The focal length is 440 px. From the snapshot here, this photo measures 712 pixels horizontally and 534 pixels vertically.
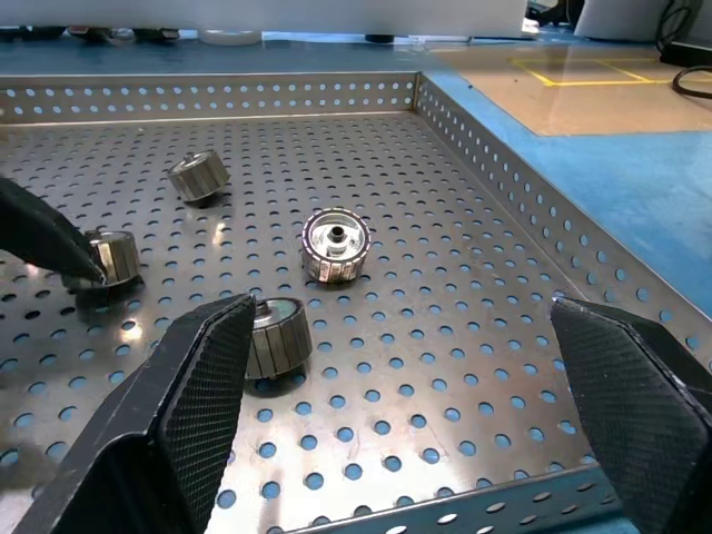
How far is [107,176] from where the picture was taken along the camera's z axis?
0.308 meters

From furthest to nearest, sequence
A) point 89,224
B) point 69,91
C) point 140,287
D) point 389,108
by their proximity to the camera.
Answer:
point 389,108 > point 69,91 > point 89,224 > point 140,287

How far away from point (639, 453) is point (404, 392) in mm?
109

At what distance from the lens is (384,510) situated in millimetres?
137

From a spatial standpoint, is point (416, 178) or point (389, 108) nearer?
point (416, 178)

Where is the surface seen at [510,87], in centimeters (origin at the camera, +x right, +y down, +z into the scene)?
(19.0, -22.1, 52.3)

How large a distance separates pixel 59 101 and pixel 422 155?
0.319 m

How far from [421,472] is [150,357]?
0.110 meters

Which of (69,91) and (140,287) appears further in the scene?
(69,91)

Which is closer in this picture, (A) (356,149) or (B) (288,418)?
(B) (288,418)

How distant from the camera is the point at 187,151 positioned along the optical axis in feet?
1.133

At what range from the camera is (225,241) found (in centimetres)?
25.1

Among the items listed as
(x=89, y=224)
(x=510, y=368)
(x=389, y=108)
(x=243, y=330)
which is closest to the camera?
(x=243, y=330)

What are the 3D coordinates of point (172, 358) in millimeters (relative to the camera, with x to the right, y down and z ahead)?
(-29, 14, 69)

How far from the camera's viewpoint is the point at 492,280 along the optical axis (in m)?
0.233

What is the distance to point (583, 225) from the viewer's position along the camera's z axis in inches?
9.75

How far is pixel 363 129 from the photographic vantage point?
0.402 m

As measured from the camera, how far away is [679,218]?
0.958 ft

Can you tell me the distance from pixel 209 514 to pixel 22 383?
5.65 inches

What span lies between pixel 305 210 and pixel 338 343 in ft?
0.378

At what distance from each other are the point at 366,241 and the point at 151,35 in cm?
58.2

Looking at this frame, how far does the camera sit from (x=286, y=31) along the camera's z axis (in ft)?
2.142

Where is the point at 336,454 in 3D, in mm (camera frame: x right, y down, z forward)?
(-6, 64, 152)
